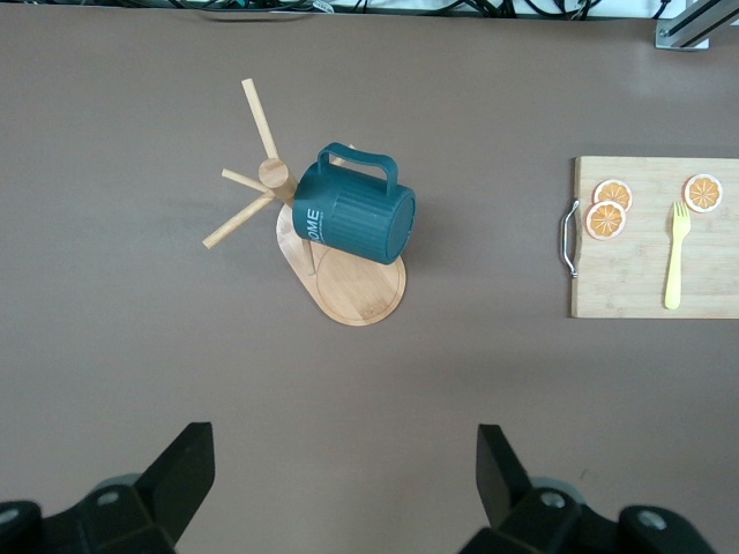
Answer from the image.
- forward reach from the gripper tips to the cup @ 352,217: 249 millimeters.
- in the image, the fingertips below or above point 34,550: Above.
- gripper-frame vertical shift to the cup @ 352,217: 99 millimeters up.
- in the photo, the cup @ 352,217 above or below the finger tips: Above.
